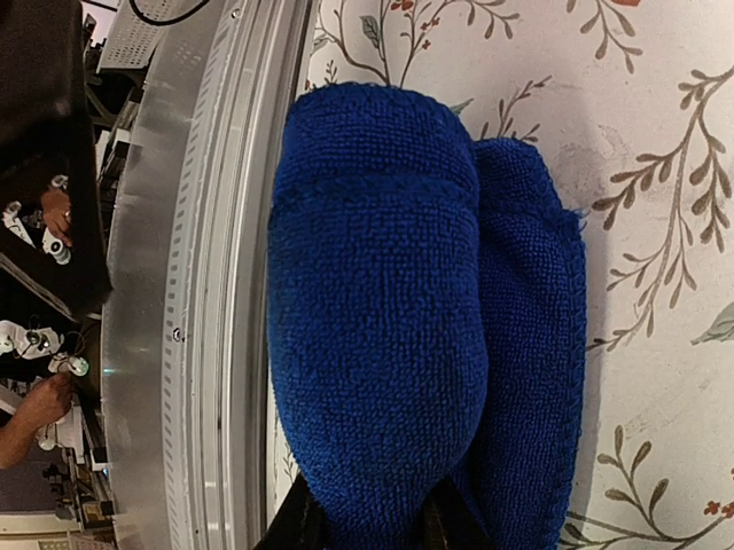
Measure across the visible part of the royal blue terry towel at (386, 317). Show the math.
True size ≈ 4.1 cm
Edge pixels: (268, 317), (479, 317)
Apparent size = 479 - 268 = 211 px
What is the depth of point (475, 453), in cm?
8.9
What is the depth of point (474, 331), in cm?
7.1
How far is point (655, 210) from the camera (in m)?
0.076
